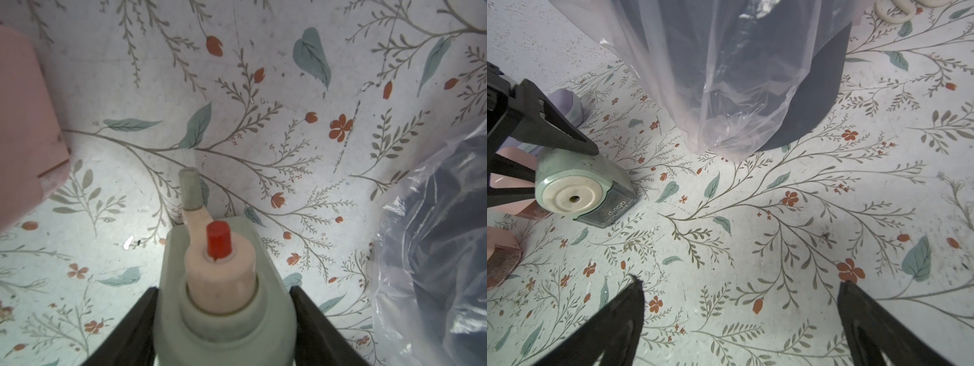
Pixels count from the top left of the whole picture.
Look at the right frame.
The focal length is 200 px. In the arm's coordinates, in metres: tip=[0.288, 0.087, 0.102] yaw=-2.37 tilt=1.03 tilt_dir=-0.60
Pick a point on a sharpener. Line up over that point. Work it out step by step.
Sharpener: at (579, 186)
Where the gripper would land: (779, 303)
Error right in the image ≈ -0.181 m
Error up in the image ≈ 0.094 m
Image right, in the arm's axes = (cos(yaw), sin(yaw)) = (cos(-2.37), sin(-2.37)) = (-0.717, -0.697)
Image up, in the arm's axes = (-sin(yaw), cos(yaw)) = (0.697, -0.717)
Move = error right * image right + error up * image up = -0.181 * (-0.717, -0.697) + 0.094 * (0.697, -0.717) = (0.195, 0.059) m
Target = tip + move = (0.288, 0.087) + (0.195, 0.059) = (0.483, 0.146) m
Length of the move = sqrt(0.195^2 + 0.059^2) = 0.204 m
Lined up before the move (within 0.02 m)? 0.204 >= 0.02, so no
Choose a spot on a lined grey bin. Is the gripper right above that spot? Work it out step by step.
Lined grey bin: at (737, 78)
Where the gripper would land: (779, 303)
Error right in the image ≈ 0.004 m
Error up in the image ≈ 0.113 m
Image right, in the arm's axes = (cos(yaw), sin(yaw)) = (cos(-2.37), sin(-2.37)) = (-0.717, -0.697)
Image up, in the arm's axes = (-sin(yaw), cos(yaw)) = (0.697, -0.717)
Move = error right * image right + error up * image up = 0.004 * (-0.717, -0.697) + 0.113 * (0.697, -0.717) = (0.076, -0.084) m
Target = tip + move = (0.288, 0.087) + (0.076, -0.084) = (0.364, 0.003) m
Length of the move = sqrt(0.076^2 + (-0.084)^2) = 0.113 m
Lined up (within 0.02 m)? 0.113 >= 0.02, so no
